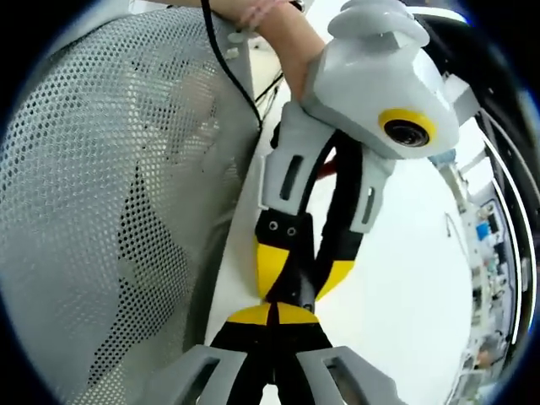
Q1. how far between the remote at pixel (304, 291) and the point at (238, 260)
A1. 2.2 inches.

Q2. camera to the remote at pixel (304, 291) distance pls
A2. 4.8 inches.

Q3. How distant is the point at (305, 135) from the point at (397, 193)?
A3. 11.5 inches.

